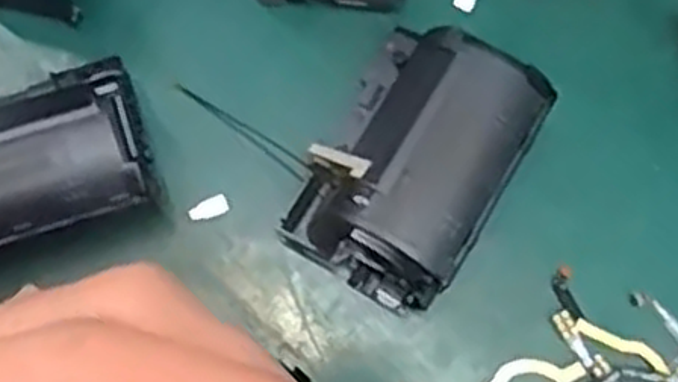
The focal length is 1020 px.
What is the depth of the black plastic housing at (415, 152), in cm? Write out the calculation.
Endpoints: (485, 42), (347, 284)
Actual size ≈ 7.6 cm
Size in the image = √((485 − 347)² + (284 − 42)²) = 279 px
Depth = focal length × actual size / size in the image = 1020 × 7.6 / 279 = 27.8 cm
